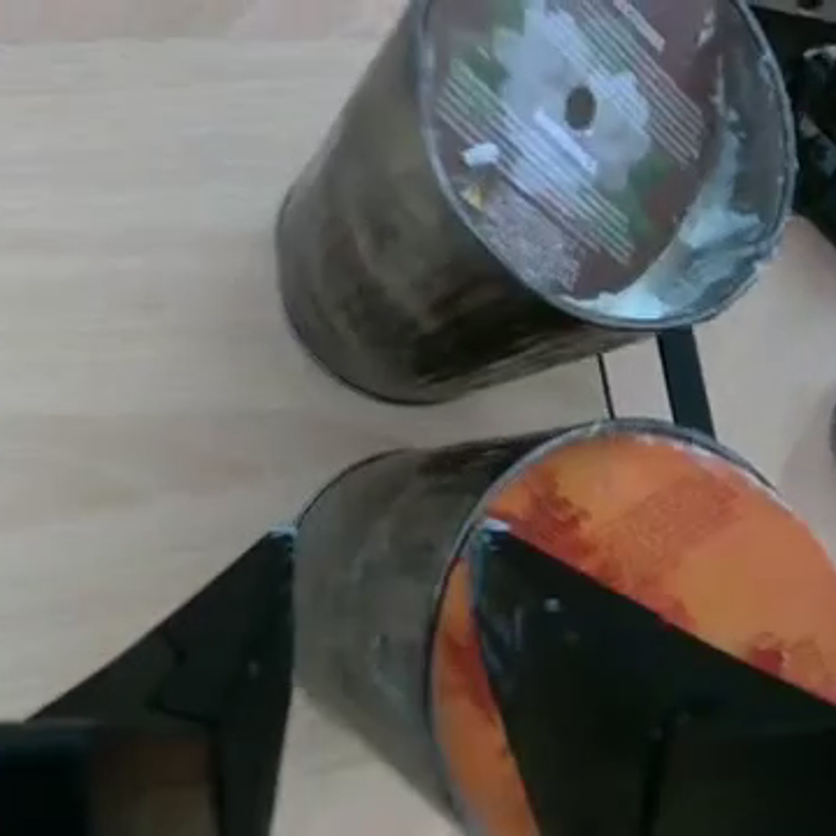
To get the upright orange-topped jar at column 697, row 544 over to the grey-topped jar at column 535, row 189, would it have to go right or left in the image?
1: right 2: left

2

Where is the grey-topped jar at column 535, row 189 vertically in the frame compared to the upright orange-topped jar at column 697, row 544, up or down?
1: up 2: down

1

